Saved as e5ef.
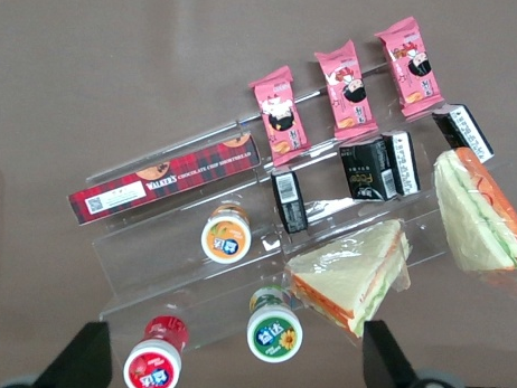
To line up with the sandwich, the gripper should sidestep right.
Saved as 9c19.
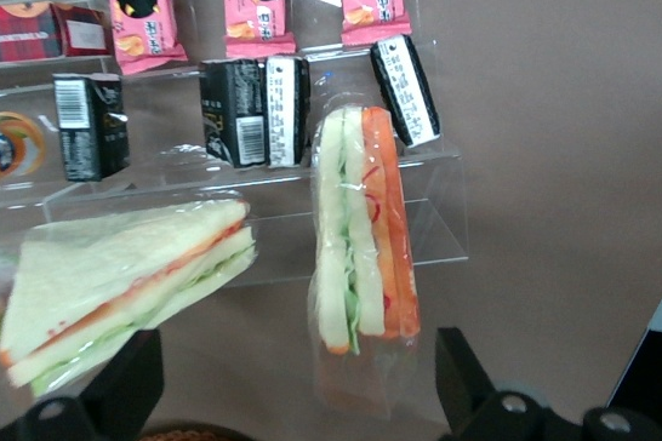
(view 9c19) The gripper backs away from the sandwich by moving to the right.
